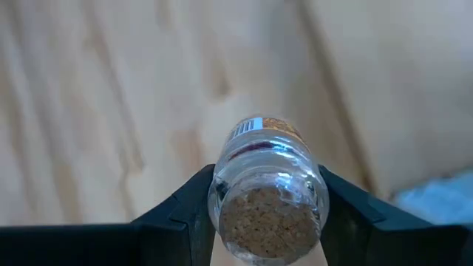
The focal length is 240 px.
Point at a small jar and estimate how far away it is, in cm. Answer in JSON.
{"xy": [268, 193], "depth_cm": 6.7}
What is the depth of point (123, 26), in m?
0.293
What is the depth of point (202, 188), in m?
0.081
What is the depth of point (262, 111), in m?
0.274
